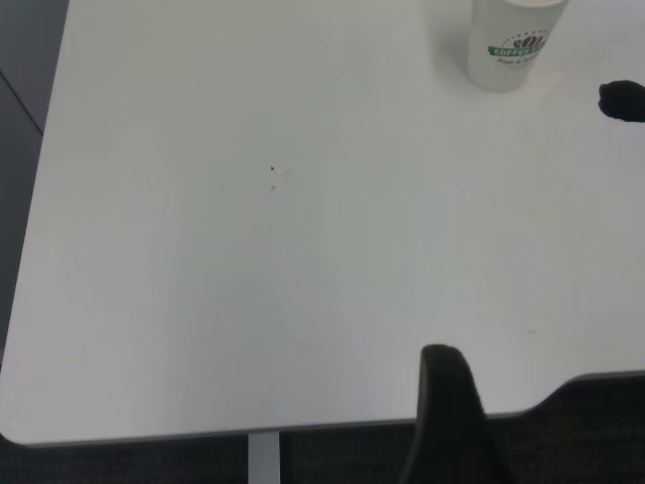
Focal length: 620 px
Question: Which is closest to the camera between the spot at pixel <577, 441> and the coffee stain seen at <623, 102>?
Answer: Looks like the coffee stain seen at <623, 102>.

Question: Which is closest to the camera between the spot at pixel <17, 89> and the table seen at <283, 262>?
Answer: Looks like the table seen at <283, 262>.

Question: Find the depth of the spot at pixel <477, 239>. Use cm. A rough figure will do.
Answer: It's roughly 54 cm from the lens.

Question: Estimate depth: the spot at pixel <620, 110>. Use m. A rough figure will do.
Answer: Roughly 0.59 m.

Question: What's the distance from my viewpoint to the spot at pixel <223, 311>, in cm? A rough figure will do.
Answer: 52 cm or so.

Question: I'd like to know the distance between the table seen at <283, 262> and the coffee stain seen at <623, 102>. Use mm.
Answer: I'd say 361 mm.

